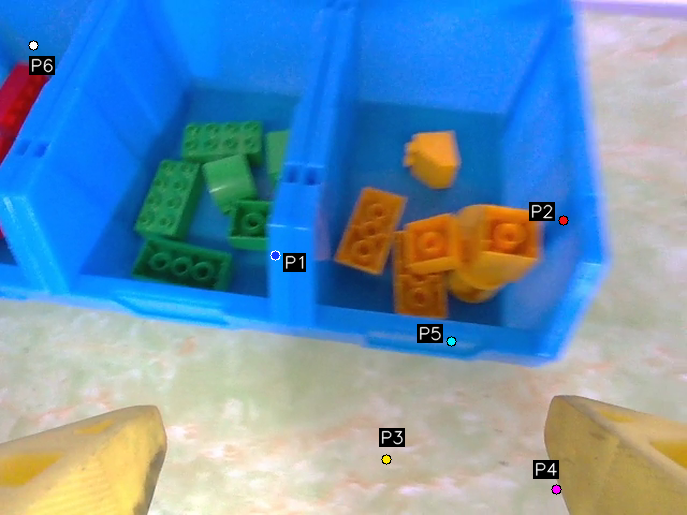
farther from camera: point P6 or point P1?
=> Comparing how far point P6 and point P1 are from the camera, the farther is point P6.
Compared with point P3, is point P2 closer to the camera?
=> yes
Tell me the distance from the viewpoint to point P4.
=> The depth of point P4 is 25.7 cm.
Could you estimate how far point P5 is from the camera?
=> In this image, the depth of point P5 is roughly 24.2 cm.
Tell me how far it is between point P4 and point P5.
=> The vector from point P4 to point P5 has a length of 11.9 cm.
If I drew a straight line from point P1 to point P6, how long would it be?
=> Measured point to point, point P1 and point P6 are 32.3 cm apart.
